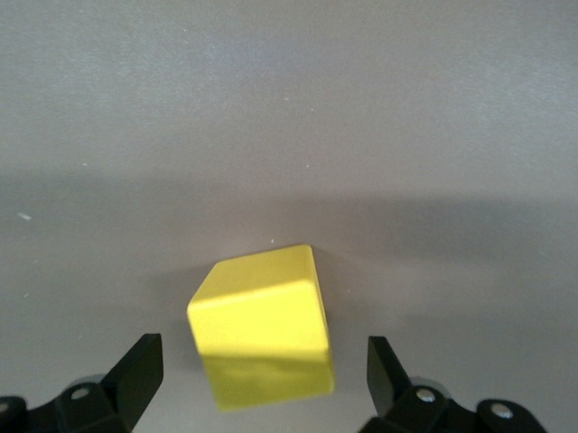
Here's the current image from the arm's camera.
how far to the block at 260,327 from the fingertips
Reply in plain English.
3.8 cm in a straight line.

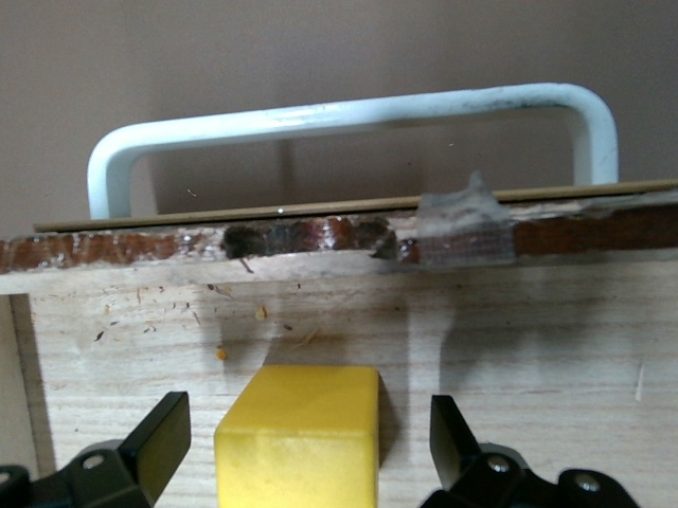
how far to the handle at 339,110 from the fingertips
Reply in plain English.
11.2 cm in a straight line.

